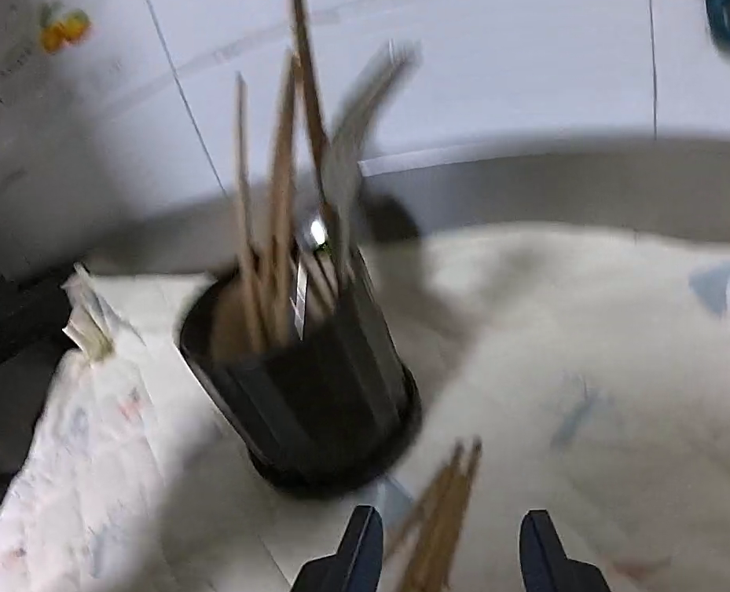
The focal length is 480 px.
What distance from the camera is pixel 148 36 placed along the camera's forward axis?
1.016ft

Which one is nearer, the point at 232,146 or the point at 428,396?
the point at 428,396

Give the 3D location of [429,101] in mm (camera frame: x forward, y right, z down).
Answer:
(308, 38, -134)

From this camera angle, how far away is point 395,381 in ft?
0.854

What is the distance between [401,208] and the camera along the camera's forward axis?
1.093 ft

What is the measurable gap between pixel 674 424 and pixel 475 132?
226 mm

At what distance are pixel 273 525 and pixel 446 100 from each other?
28.8cm

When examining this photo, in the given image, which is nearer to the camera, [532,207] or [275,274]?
[275,274]

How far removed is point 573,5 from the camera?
0.789 ft

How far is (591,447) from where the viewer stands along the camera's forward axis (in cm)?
22.6

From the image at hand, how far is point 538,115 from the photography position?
293 mm

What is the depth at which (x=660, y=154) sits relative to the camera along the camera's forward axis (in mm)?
259

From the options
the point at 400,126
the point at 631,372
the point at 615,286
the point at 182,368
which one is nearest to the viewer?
the point at 631,372

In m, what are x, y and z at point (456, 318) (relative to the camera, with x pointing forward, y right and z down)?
(0.336, 0.064, 0.015)

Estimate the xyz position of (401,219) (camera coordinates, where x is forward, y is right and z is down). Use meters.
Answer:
(0.338, 0.025, -0.054)

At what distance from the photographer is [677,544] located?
0.167 meters

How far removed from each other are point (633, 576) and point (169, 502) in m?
0.287

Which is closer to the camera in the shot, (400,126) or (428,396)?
(428,396)

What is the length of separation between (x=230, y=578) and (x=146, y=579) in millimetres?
67

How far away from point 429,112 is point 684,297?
0.691 feet

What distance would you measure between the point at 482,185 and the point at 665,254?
132 mm

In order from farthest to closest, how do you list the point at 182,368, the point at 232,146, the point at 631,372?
the point at 182,368
the point at 232,146
the point at 631,372

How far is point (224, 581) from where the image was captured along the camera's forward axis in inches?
9.07
